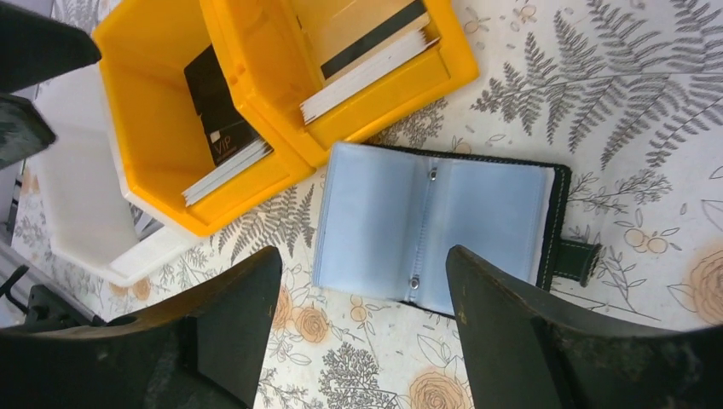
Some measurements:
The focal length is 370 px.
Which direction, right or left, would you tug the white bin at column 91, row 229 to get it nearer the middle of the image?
right
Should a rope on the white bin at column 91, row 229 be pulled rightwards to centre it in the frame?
yes
